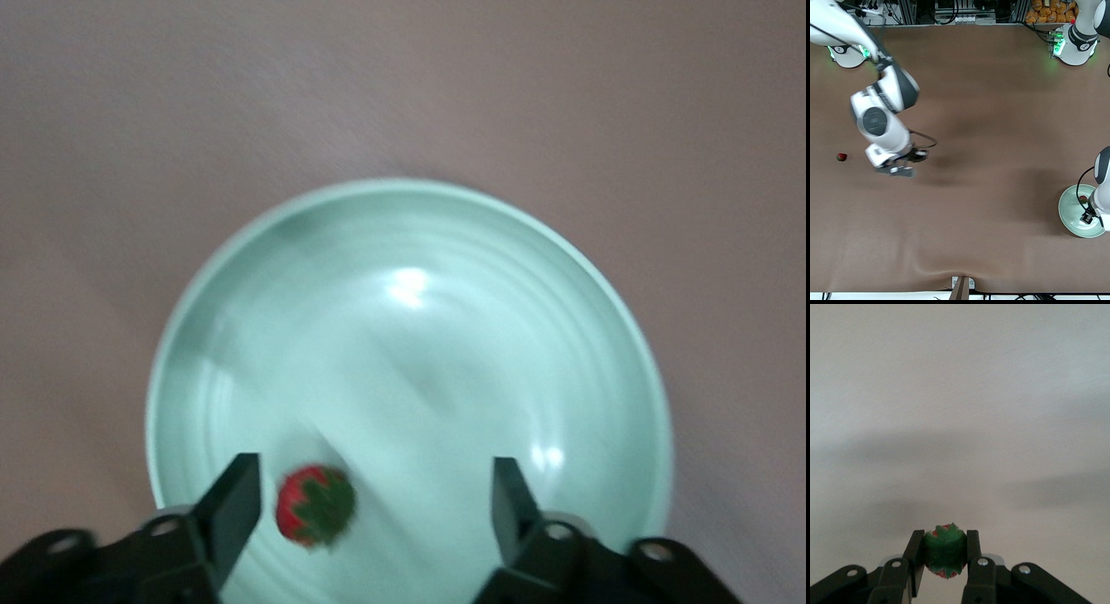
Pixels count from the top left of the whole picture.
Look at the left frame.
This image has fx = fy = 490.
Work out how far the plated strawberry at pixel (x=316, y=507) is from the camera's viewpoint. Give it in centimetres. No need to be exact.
The depth is 19 centimetres.
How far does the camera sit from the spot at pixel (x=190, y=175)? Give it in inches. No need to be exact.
9 inches from the camera.
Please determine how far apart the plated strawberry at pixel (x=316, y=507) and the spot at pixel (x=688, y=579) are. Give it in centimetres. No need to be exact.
Just about 13 centimetres.
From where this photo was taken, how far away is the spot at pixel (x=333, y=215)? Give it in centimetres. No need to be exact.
I'd estimate 19 centimetres.
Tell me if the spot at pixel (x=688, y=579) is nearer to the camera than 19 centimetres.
yep
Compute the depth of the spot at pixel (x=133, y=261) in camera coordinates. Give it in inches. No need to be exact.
Around 9 inches.
